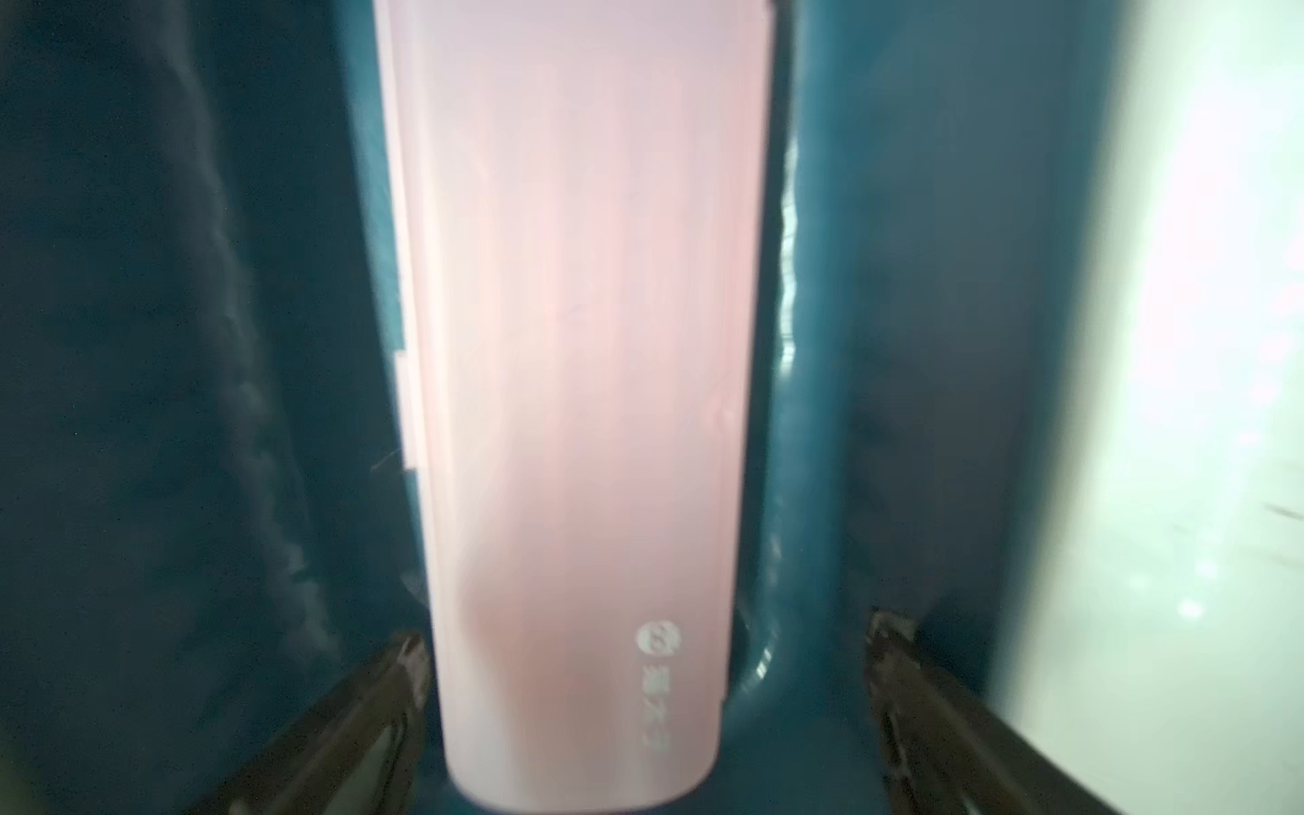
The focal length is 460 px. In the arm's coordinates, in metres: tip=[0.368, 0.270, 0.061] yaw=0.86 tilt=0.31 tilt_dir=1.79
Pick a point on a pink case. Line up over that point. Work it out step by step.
Pink case: at (577, 117)
Spot straight below the gripper: (636, 603)
Error right in the image: about -0.011 m
Error up in the image: about 0.102 m
Image right, in the arm's axes = (cos(yaw), sin(yaw)) = (cos(0.86), sin(0.86)) = (0.652, 0.758)
Image up, in the arm's axes = (-sin(yaw), cos(yaw)) = (-0.758, 0.652)
Move = error right * image right + error up * image up = -0.011 * (0.652, 0.758) + 0.102 * (-0.758, 0.652) = (-0.084, 0.058) m
Goal = tip + move = (0.368, 0.270) + (-0.084, 0.058) = (0.284, 0.328) m
Distance to move = sqrt((-0.084)^2 + 0.058^2) = 0.102 m
Already lined up (within 0.02 m)? 0.102 >= 0.02, so no
